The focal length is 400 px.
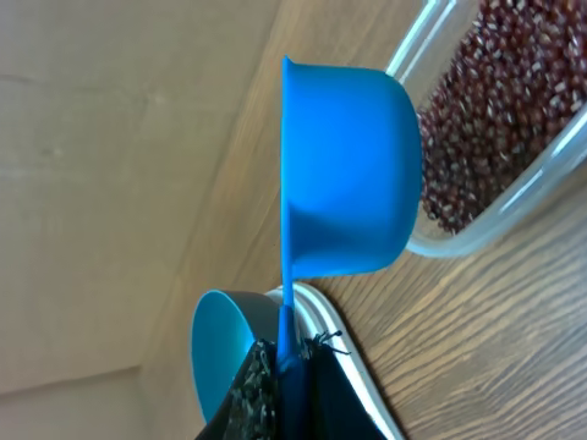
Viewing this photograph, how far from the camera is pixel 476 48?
22.7 cm

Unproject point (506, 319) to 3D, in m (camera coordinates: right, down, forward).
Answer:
(0.142, 0.066, 0.260)

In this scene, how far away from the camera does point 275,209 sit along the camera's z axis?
0.49 m

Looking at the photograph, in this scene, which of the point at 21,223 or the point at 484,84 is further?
the point at 21,223

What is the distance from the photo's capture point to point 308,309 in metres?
0.39

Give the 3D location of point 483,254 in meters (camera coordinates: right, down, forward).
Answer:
(0.132, 0.024, 0.271)

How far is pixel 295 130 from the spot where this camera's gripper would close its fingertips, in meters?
0.06

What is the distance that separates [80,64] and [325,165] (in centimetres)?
44.5

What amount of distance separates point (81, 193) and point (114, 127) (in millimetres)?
122

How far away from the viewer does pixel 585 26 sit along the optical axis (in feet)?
0.59

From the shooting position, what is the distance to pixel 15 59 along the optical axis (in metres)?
0.41

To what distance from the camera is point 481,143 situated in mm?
218

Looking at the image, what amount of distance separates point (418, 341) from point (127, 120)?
1.430 ft

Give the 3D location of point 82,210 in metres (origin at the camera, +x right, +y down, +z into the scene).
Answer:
(-0.313, -0.014, 0.596)

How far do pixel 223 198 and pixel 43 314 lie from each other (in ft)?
1.41

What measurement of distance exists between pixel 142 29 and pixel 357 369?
421mm

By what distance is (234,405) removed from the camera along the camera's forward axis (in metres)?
0.07

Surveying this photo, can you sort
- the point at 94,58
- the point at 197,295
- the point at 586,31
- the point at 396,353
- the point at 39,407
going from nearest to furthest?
the point at 586,31 < the point at 396,353 < the point at 94,58 < the point at 197,295 < the point at 39,407

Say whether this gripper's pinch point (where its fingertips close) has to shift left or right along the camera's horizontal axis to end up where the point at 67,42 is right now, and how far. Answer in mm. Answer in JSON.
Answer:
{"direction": "left", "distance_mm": 241}

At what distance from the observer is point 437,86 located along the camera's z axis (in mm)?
255

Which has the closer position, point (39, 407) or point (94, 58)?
point (94, 58)

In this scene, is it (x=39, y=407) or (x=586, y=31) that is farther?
(x=39, y=407)

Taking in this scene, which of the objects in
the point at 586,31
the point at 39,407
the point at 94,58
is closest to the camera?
the point at 586,31

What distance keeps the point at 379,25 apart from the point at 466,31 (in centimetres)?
13.1

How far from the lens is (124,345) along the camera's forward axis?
3.078 feet

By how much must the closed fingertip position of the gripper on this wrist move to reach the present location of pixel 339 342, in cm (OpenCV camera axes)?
(4.1, 8.0, 27.3)

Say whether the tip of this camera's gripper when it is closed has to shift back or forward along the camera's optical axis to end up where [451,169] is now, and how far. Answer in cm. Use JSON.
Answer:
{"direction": "forward", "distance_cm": 13.9}
